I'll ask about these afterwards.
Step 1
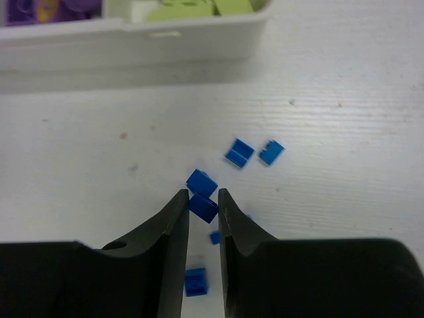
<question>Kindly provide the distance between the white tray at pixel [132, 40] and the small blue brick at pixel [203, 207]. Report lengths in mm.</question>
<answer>117</answer>
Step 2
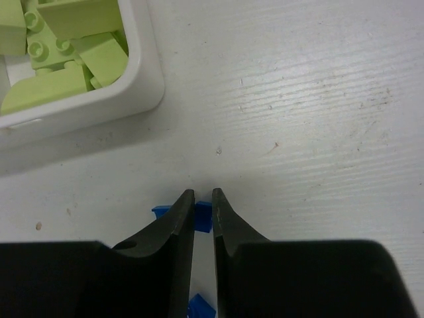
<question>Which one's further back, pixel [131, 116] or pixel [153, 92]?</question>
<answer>pixel [131, 116]</answer>
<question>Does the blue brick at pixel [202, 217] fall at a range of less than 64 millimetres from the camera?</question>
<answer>No.</answer>
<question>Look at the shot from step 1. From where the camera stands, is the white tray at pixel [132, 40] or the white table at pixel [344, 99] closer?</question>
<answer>white tray</answer>
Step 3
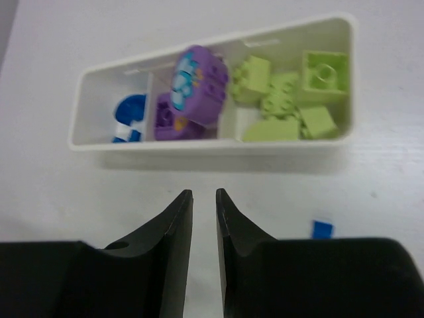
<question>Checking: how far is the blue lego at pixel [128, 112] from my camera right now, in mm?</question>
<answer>308</answer>
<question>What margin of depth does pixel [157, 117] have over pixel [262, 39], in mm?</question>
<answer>68</answer>
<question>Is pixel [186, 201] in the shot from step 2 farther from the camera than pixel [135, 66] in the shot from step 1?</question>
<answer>No.</answer>
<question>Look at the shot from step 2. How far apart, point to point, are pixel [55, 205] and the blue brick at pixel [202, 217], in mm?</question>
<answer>98</answer>
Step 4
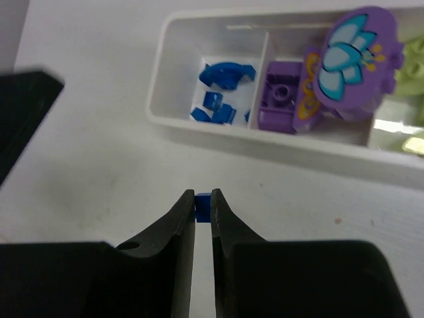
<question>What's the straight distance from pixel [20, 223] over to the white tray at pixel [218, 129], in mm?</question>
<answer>377</answer>
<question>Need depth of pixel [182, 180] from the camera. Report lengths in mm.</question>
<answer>281</answer>
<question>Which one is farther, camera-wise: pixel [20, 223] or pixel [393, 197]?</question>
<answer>pixel [20, 223]</answer>
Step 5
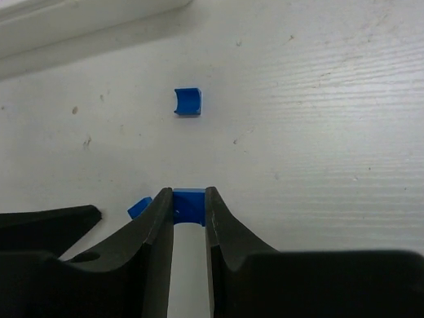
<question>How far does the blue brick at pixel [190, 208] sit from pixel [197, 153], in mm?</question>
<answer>65</answer>
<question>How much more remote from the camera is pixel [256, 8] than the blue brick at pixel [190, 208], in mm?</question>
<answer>52</answer>
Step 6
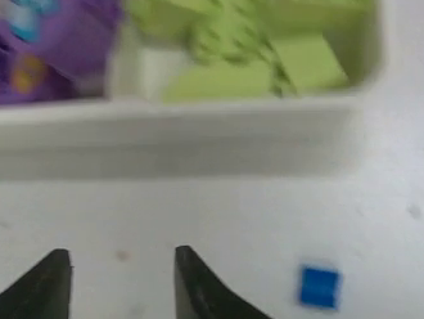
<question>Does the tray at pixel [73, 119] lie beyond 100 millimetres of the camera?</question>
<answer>Yes.</answer>
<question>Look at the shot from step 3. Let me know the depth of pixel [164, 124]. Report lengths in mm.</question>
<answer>279</answer>
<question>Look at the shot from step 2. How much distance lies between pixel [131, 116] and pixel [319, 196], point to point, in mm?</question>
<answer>120</answer>
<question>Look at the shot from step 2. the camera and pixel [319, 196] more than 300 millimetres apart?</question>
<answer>No.</answer>
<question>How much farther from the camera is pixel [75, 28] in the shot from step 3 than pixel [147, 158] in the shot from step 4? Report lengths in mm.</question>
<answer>128</answer>
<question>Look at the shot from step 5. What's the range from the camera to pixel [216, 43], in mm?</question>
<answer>211</answer>
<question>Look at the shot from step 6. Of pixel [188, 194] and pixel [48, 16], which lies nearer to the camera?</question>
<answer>pixel [48, 16]</answer>
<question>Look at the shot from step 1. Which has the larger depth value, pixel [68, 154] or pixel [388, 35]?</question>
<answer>pixel [68, 154]</answer>
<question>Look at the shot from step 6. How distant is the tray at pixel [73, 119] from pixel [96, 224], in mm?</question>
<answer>73</answer>
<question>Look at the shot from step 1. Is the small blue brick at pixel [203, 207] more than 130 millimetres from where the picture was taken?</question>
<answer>Yes.</answer>
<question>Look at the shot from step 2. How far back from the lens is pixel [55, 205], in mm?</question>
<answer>169</answer>
